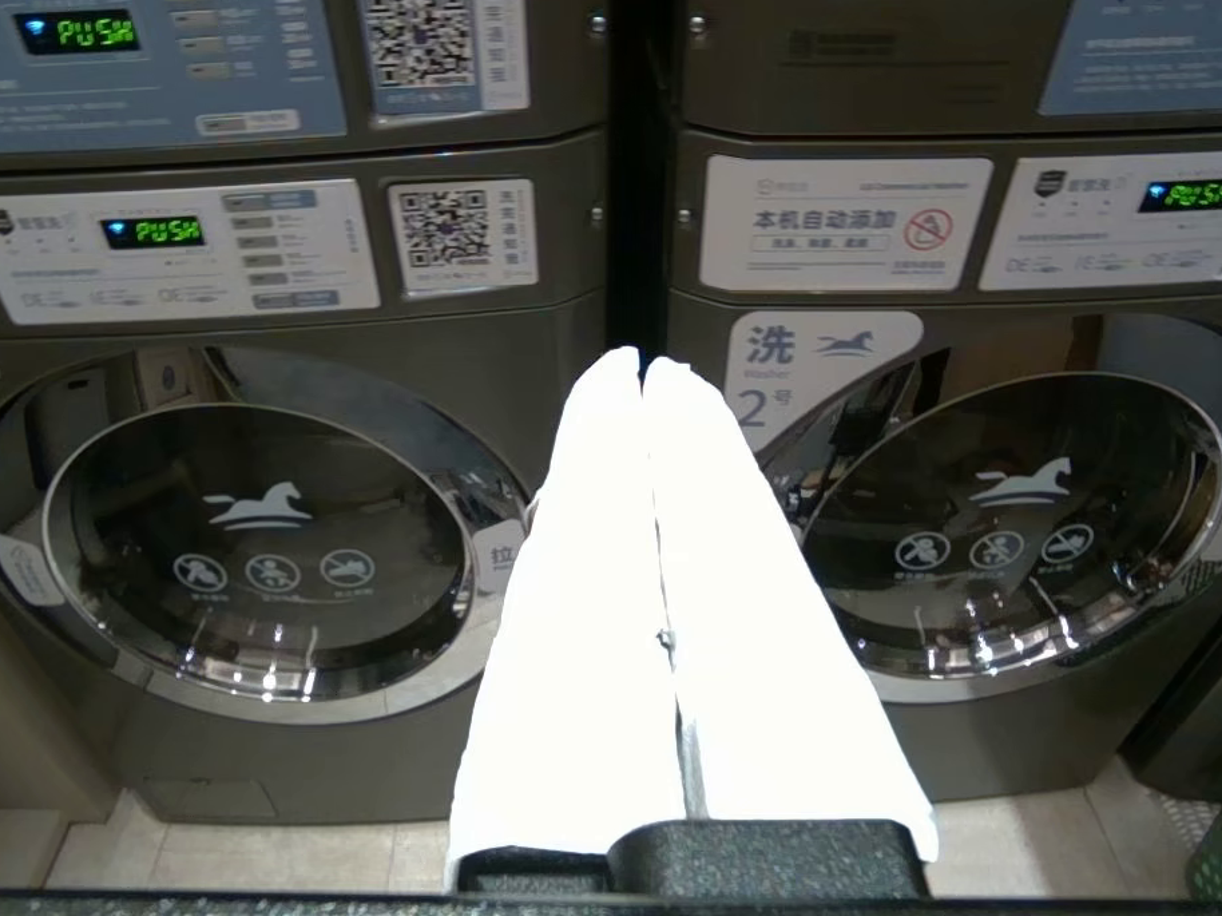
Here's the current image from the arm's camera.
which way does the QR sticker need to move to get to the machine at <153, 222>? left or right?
Left.
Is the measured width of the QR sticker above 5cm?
Yep.
